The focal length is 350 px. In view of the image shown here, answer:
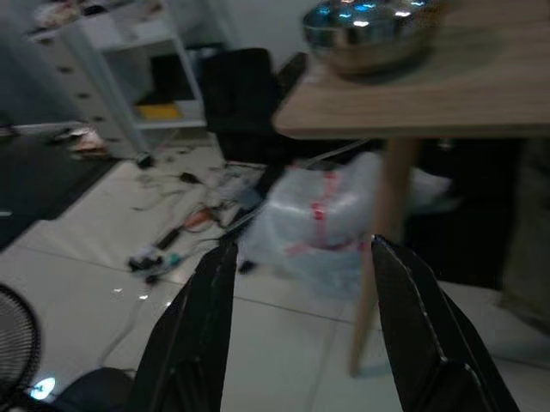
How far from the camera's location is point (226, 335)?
0.09m

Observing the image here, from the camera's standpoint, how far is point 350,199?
2.907ft

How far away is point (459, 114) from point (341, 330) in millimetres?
690

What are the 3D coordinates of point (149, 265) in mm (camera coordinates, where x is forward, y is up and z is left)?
(1182, -207, 434)

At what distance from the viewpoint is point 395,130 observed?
0.984 feet

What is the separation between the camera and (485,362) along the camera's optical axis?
6.7cm

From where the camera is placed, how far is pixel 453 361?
0.07 m

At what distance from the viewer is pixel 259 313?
95.2 centimetres

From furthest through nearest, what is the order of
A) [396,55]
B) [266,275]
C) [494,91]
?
1. [266,275]
2. [396,55]
3. [494,91]

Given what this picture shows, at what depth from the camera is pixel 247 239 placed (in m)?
1.01

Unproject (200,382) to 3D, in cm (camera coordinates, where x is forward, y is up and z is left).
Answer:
(6.9, -3.5, 1.5)

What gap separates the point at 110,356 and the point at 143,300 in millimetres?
180

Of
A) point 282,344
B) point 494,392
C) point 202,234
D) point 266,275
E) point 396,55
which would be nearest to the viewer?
point 494,392

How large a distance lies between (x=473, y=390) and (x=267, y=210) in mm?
935

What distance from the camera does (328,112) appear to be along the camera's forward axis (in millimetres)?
341

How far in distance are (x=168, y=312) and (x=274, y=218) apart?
2.934 feet

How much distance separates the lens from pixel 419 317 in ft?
0.25

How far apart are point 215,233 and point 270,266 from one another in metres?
0.28

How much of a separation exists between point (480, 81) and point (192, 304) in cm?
32.8

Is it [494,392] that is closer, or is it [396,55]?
[494,392]

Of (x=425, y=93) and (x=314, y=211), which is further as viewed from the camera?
(x=314, y=211)

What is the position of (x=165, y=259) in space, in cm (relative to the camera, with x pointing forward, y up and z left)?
(120.5, -19.1, 38.9)
